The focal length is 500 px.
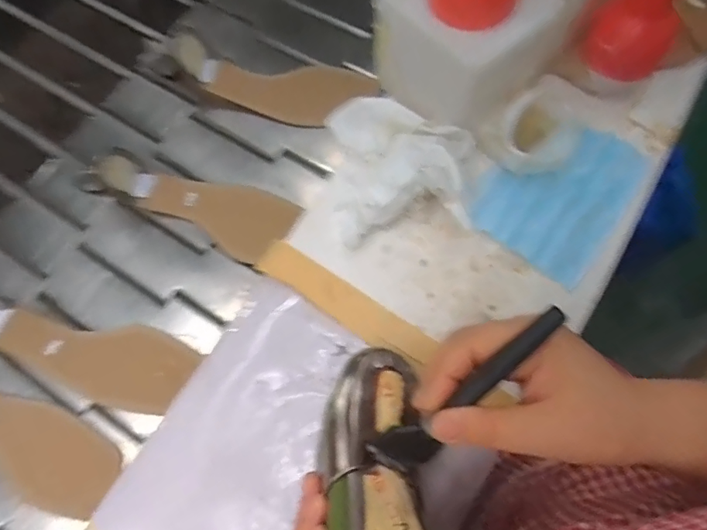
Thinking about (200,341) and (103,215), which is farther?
(103,215)

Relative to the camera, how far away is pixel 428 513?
1.275 ft

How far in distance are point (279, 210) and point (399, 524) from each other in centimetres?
32.8

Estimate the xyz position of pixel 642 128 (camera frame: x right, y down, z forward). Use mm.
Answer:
(271, -129, 475)

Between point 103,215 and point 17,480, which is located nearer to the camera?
point 17,480

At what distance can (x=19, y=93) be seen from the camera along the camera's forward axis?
802 millimetres

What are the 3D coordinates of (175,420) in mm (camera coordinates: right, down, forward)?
(-148, 129, 415)

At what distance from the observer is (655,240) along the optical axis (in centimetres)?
102.1

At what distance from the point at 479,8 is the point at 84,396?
1.580 ft

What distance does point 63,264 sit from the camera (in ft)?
1.71

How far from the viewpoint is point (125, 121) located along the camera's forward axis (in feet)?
1.88

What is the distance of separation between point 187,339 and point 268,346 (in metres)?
0.10

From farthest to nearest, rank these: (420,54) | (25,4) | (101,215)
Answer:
(25,4) > (101,215) > (420,54)

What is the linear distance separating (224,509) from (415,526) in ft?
0.60

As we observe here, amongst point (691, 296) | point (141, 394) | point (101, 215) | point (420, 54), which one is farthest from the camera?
point (691, 296)

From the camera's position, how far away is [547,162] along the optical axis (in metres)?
0.45

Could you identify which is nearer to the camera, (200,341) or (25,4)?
(200,341)

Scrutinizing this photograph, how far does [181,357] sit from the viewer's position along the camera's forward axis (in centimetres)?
48.0

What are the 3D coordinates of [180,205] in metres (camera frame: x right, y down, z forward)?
(-0.183, -0.063, 0.520)

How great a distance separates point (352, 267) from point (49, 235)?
1.106ft

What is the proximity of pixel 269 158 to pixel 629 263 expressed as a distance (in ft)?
2.87

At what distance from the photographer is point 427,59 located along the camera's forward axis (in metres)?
0.41

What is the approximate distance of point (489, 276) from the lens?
431 millimetres
